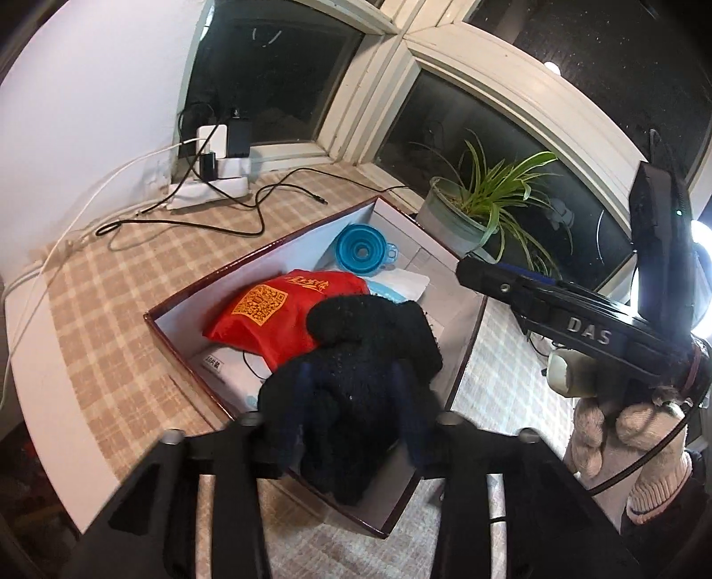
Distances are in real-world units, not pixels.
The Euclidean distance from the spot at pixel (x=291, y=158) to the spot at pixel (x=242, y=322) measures 46.7 centimetres.
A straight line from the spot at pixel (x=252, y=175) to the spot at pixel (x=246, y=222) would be 14.2 centimetres long.
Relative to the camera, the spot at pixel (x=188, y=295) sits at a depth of 15.4 centimetres.
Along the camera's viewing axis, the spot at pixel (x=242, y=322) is 17.8 centimetres out.
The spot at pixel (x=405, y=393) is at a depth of 9.5 centimetres.
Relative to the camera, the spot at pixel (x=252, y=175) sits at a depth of 43.9 centimetres.
